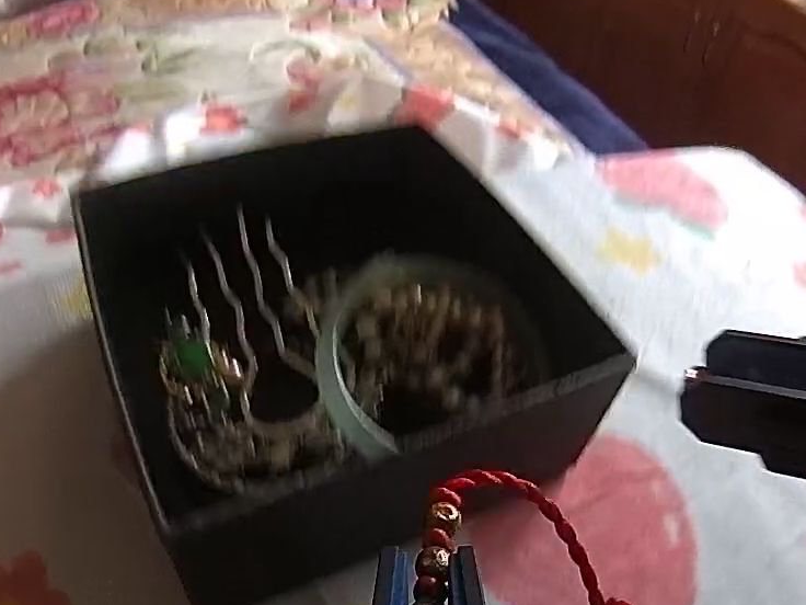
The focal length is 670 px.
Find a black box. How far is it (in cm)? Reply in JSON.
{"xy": [341, 201], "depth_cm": 23.5}
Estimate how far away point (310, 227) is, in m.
0.236
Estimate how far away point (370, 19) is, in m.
1.074
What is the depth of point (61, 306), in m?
0.225
